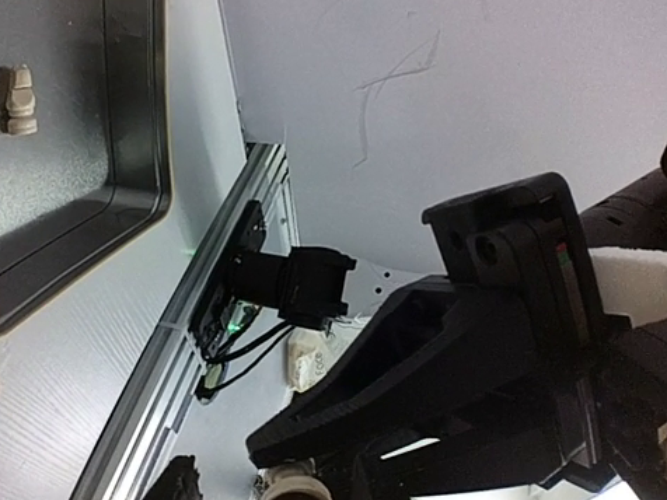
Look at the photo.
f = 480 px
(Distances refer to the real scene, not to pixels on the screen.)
dist the point at 122,2 to the point at 290,178 - 420 millimeters
3D distance between the point at 597,448 and the point at 303,415 - 94 millimeters
depth reading for the point at 571,24 - 422 millimeters
camera proximity the point at 290,178 vs the point at 303,415 - The point at 303,415
Euclidean distance the point at 341,7 to the point at 488,408 - 458 millimeters
nearest pick (the point at 341,7, the point at 122,2) - The point at 122,2
the point at 597,448 camera depth - 128 millimeters
the point at 488,408 camera distance - 124 millimeters
